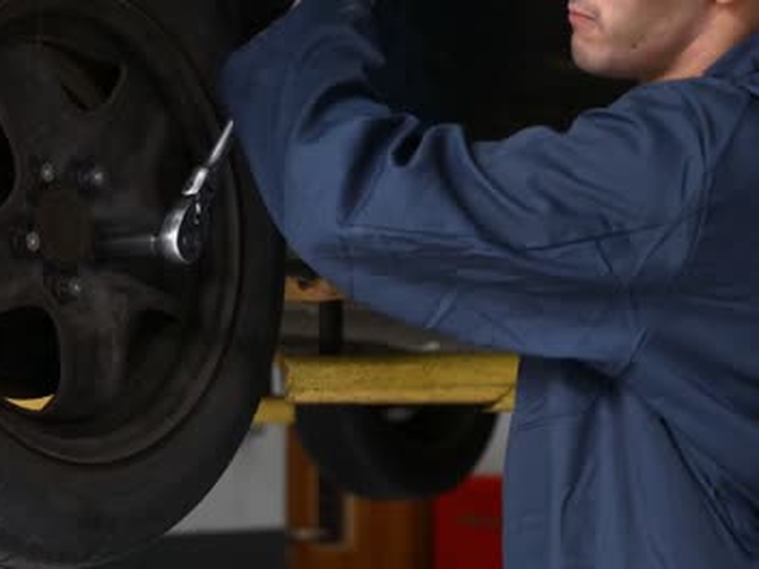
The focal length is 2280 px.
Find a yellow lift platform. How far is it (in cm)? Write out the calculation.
Pixel: (387, 373)
Edge pixels: (277, 365), (516, 382)
Size in pixels = sqrt((516 - 277)^2 + (382 - 365)^2) = 240 px
True size: about 40.1 cm
Depth = focal length * true size / size in pixels = 2280 * 40.1 / 240 = 380.9 cm
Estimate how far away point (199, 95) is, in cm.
295.2
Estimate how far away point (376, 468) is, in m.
4.66
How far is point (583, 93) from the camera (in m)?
3.43
